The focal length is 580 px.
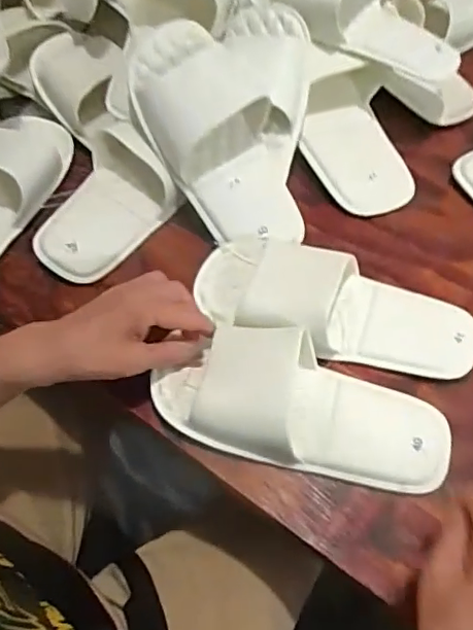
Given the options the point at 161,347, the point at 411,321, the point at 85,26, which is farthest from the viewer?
the point at 85,26

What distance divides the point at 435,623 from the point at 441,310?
271 millimetres

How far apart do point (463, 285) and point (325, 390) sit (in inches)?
6.92

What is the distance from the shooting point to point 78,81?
596 mm

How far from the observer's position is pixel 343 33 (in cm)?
58.5

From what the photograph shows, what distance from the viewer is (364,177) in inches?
23.27

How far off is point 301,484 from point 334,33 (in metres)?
0.433

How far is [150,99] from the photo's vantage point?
0.520 meters

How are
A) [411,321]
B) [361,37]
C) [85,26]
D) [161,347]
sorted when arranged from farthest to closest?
1. [85,26]
2. [361,37]
3. [411,321]
4. [161,347]

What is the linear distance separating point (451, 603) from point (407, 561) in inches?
4.17

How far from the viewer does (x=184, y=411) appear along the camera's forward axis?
1.451ft

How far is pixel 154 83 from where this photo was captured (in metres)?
0.519

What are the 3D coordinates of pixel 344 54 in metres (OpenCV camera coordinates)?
(0.107, -0.260, 0.591)

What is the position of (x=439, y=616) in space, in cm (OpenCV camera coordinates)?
(10.5, 15.6, 30.0)

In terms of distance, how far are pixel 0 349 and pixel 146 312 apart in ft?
0.363

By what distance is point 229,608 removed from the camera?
518 millimetres

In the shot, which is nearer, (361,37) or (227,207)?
(227,207)

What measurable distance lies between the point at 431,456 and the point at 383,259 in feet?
0.646

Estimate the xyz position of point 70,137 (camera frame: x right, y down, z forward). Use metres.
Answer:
(-0.176, -0.188, 0.611)

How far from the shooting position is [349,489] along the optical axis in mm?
428

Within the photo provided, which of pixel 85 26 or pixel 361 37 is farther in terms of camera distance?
pixel 85 26

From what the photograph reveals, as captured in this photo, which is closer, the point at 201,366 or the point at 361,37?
the point at 201,366

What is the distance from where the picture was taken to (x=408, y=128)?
0.656 metres
